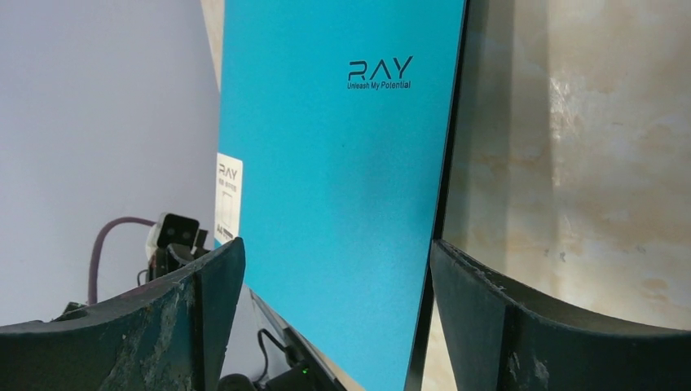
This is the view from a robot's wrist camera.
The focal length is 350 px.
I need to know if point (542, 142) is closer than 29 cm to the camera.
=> Yep.
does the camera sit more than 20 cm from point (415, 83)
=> Nope.
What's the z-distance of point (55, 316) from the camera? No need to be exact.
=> Around 57 cm.
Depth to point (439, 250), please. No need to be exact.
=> Around 13 cm.
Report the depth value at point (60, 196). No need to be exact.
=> Around 53 cm.
